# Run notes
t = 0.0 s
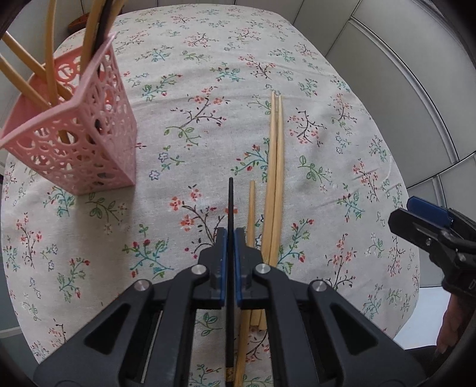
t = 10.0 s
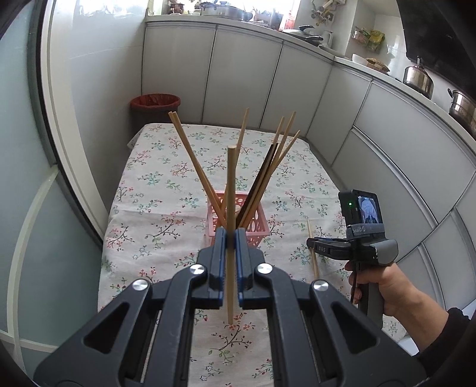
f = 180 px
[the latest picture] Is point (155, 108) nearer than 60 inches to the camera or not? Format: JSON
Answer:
{"estimate": true}
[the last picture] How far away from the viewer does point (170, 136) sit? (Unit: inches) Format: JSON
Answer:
{"estimate_in": 20.0}
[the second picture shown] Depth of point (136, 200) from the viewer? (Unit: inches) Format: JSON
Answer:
{"estimate_in": 13.1}
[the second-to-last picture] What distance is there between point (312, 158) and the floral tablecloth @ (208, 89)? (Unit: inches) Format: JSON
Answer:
{"estimate_in": 5.3}
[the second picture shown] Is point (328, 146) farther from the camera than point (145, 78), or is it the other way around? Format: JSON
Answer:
{"estimate": "point (328, 146)"}
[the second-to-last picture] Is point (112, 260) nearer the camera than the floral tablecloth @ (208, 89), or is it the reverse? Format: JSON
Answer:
{"estimate": "point (112, 260)"}
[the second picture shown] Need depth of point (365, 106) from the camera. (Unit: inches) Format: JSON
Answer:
{"estimate_in": 28.6}
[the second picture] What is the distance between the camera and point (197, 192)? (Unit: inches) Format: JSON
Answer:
{"estimate_in": 15.0}
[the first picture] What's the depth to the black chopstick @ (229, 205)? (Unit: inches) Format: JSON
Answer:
{"estimate_in": 5.4}
